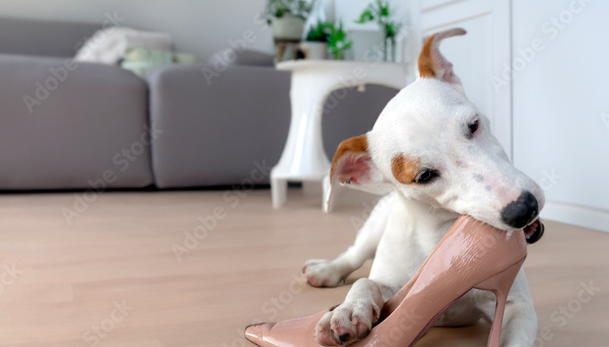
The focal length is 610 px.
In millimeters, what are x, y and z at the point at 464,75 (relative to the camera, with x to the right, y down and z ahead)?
(707, -435, 2689)

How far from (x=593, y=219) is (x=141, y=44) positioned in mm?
4279

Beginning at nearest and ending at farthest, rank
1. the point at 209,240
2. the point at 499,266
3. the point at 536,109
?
the point at 499,266, the point at 209,240, the point at 536,109

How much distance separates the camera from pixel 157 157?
10.2 ft

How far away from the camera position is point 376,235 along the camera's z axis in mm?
1231

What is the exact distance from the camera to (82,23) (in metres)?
5.51

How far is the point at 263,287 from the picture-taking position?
1.26 m

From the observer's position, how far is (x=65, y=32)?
17.8 feet

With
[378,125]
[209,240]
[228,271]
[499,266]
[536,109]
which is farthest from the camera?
[536,109]

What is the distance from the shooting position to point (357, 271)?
4.58 feet

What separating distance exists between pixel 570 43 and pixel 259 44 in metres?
4.67

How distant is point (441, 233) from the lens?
35.1 inches

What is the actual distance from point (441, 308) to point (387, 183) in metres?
0.21

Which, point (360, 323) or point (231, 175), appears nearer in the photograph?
point (360, 323)

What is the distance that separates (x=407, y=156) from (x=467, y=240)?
129 mm

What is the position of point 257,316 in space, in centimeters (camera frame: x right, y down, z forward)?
(-8, 25, 106)

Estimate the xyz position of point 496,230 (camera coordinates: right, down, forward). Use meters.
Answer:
(0.23, 0.07, 0.72)

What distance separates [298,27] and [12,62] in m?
2.32

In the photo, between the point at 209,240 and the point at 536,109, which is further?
the point at 536,109

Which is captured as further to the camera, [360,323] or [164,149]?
[164,149]

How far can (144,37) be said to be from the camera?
537 centimetres

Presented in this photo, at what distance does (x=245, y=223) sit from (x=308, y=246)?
48 centimetres

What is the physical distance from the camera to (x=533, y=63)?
2264 mm
